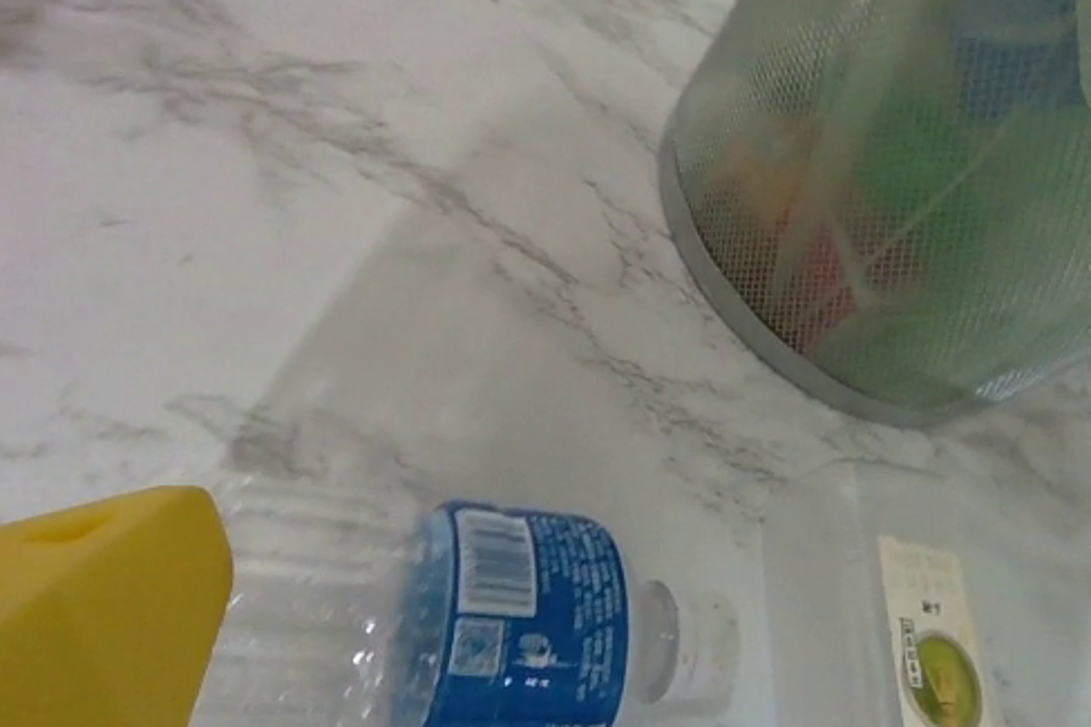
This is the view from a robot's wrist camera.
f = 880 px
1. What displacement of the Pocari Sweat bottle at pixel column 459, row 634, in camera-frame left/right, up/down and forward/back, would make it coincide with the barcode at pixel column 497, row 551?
Right: 0.6 centimetres / up: 1.4 centimetres / forward: 1.5 centimetres
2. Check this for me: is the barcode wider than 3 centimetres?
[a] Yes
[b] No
[b]
